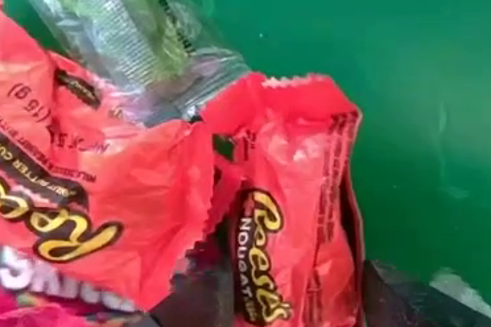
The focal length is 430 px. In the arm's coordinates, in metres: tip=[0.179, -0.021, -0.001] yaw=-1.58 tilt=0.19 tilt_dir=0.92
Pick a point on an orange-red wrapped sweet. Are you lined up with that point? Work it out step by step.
Orange-red wrapped sweet: pixel (291, 272)
Going straight down, the gripper lands at: (310, 284)
Gap right in the image ≈ -0.003 m
Gap up in the image ≈ 0.009 m
Image right, in the arm's axes = (cos(yaw), sin(yaw)) = (cos(-1.58), sin(-1.58)) = (-0.009, -1.000)
Image up, in the arm's axes = (-sin(yaw), cos(yaw)) = (1.000, -0.009)
Move = gap right × image right + gap up × image up = -0.003 × (-0.009, -1.000) + 0.009 × (1.000, -0.009) = (0.009, 0.003) m
New position = tip + move = (0.179, -0.021) + (0.009, 0.003) = (0.188, -0.018) m
Distance to move = √(0.009² + 0.003²) = 0.009 m
Lined up (within 0.02 m)? 0.009 < 0.02, so yes
